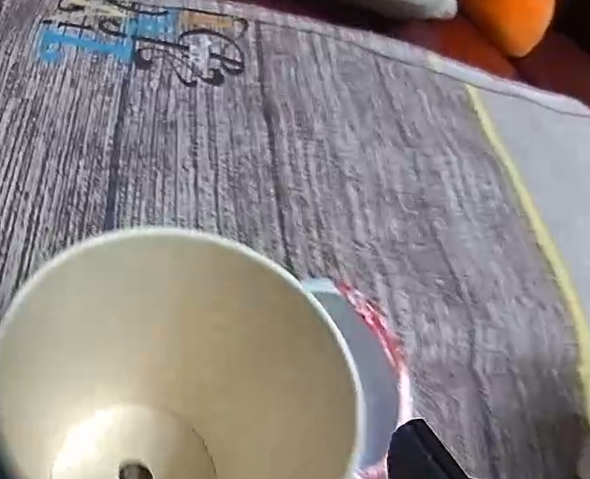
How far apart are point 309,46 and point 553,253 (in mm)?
200

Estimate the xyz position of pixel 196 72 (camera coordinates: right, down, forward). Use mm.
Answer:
(-52, -93, 294)

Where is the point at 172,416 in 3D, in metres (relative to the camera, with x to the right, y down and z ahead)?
(-0.031, 0.046, 0.135)

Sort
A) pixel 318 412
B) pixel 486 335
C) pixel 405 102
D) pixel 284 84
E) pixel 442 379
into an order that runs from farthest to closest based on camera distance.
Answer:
pixel 405 102, pixel 284 84, pixel 486 335, pixel 442 379, pixel 318 412

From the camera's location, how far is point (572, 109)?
0.448 metres

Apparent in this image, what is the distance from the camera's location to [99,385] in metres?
0.125

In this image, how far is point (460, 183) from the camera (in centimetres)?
31.5

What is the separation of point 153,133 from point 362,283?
12.1cm

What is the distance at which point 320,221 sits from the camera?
258 mm

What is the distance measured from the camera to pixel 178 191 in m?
0.239

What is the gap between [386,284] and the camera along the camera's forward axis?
0.245 m

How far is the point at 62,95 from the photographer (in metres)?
0.251

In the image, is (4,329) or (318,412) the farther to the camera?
(318,412)

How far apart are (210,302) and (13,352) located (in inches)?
1.79

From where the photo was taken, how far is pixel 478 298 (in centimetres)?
26.2

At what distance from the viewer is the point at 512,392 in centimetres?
23.6

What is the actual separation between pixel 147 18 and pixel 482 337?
0.835ft

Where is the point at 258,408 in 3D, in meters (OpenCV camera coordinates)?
(-0.008, 0.039, 0.125)

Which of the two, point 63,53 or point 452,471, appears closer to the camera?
point 452,471

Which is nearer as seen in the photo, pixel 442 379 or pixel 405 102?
pixel 442 379

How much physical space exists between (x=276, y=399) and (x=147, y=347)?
0.109 feet

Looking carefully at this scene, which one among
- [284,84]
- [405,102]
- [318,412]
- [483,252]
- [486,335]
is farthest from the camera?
[405,102]

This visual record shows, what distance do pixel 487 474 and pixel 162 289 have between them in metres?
0.163
